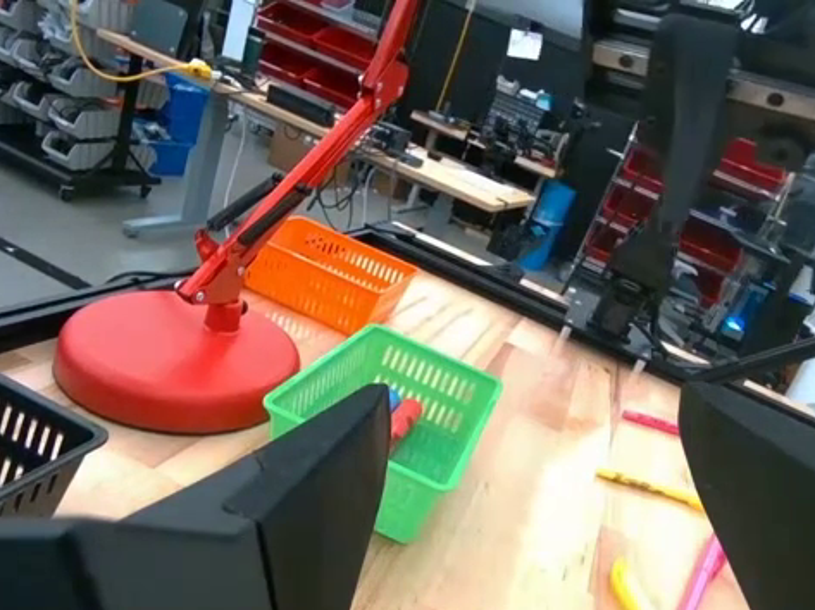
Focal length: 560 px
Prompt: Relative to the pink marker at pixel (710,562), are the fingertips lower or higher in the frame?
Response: Higher

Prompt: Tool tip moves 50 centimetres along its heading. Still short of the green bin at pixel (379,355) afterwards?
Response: No

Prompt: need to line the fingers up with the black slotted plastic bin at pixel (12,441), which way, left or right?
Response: left

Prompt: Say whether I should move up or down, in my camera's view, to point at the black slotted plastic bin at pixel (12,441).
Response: down

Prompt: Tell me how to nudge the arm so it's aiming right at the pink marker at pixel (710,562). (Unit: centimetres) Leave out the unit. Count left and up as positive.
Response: (-15.1, -25.5)

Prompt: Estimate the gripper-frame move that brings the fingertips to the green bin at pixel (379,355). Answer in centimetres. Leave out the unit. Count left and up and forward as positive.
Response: (+9.8, -12.4, +30.5)

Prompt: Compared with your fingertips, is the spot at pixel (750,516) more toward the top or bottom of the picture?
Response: Bottom

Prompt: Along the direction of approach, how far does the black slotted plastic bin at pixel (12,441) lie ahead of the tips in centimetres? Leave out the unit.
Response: 11.7

